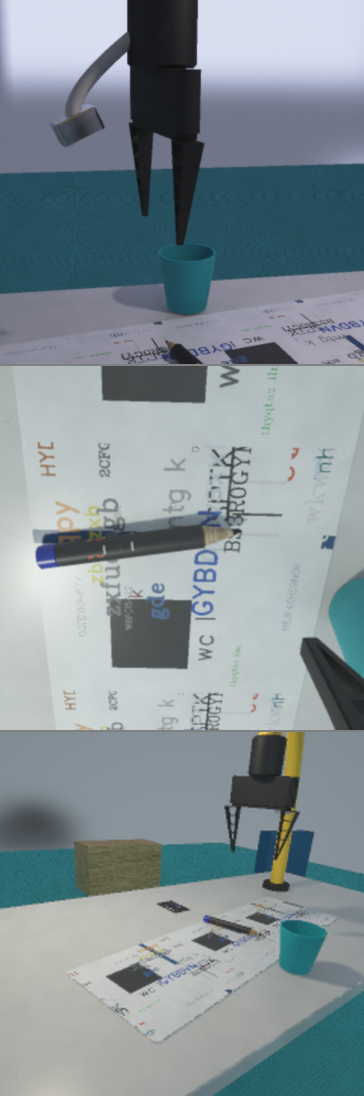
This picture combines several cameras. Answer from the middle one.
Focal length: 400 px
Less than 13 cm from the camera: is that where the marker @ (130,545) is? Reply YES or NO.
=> NO
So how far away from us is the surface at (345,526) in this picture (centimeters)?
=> 28.6
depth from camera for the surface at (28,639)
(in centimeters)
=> 31.4
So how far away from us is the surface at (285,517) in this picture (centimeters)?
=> 27.9
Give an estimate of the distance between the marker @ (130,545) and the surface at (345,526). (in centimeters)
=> 15.2
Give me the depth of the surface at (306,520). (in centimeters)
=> 28.0
